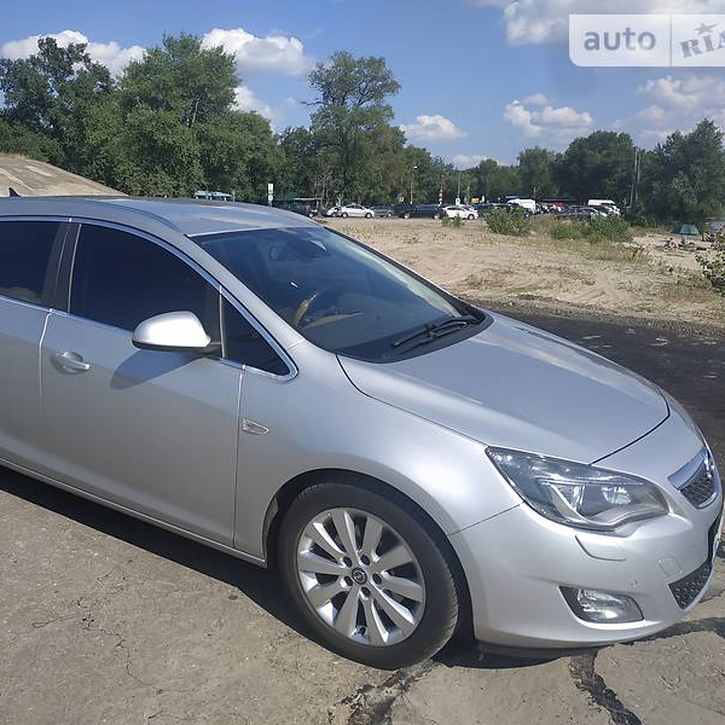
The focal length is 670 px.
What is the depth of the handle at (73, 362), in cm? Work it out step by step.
Endpoints: (54, 354), (88, 371)
Physical size ~ 15.3 cm
Size in the image = sqrt((88 - 54)**2 + (371 - 354)**2) = 38 px
Distance = focal length * physical size / size in the image = 670 * 15.3 / 38 = 269.8 cm
